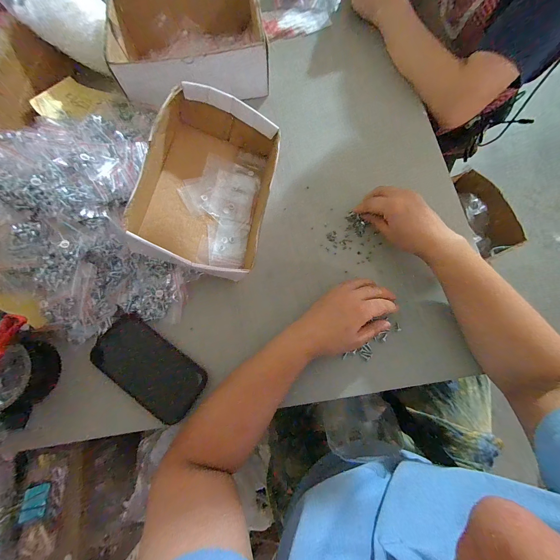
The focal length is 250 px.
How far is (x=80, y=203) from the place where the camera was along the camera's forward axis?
331 mm

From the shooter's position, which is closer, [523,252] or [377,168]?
[377,168]

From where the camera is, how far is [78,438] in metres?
0.416

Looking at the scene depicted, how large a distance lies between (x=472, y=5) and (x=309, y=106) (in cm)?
37.9

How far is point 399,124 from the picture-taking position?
1.471ft

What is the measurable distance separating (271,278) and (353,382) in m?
0.188

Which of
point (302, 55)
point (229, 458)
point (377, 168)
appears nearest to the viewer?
point (229, 458)

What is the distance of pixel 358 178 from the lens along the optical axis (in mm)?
432

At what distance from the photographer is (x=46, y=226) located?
330mm

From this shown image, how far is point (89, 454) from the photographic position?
43.2 cm

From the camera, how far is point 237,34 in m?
0.497

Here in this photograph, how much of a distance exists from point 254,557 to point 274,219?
0.397 m

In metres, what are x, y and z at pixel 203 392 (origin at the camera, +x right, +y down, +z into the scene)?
(-0.105, 0.155, 0.352)

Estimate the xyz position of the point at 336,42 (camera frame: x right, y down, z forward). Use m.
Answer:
(0.111, -0.470, 0.503)

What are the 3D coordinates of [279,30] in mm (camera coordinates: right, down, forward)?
(0, -514, 524)

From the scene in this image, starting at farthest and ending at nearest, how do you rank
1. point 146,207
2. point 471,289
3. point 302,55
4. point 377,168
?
point 302,55 > point 377,168 > point 146,207 > point 471,289

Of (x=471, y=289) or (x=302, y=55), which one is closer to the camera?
(x=471, y=289)

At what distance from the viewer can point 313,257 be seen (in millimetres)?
397

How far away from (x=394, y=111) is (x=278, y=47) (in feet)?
0.908

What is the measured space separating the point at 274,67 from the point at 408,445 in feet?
2.577

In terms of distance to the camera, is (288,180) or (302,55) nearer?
(288,180)

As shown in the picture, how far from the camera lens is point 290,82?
492mm

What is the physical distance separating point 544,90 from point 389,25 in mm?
1720
